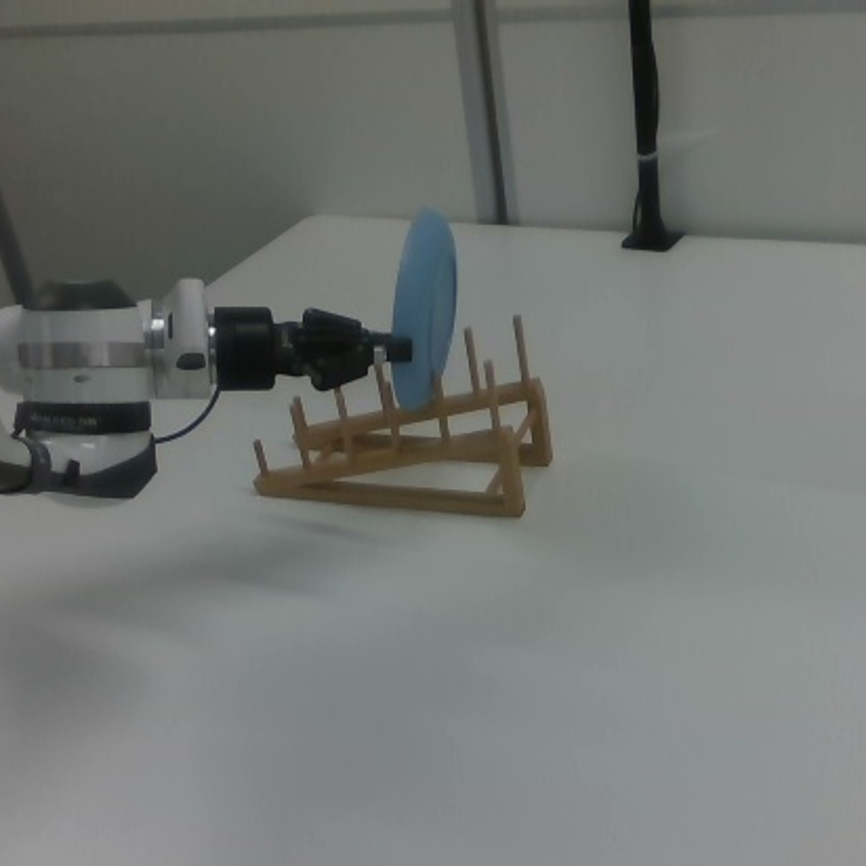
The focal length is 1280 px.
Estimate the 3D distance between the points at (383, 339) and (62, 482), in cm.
33.3
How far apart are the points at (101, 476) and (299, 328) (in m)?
0.247
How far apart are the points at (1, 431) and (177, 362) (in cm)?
22.2
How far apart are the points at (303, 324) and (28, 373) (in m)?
0.257
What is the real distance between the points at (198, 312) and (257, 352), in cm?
7.3
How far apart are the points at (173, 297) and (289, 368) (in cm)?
12.0
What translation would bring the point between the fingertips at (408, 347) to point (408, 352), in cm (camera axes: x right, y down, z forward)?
0.0, 0.5, -0.8
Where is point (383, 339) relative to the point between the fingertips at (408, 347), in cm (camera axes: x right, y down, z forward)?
-2.2, -0.6, -1.6
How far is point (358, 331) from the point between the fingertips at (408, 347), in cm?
4.9
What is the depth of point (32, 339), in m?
0.997
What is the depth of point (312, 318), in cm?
119.2
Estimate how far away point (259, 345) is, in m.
1.116
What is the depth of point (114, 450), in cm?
101.1
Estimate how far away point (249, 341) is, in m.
1.114
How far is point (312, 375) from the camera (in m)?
1.115
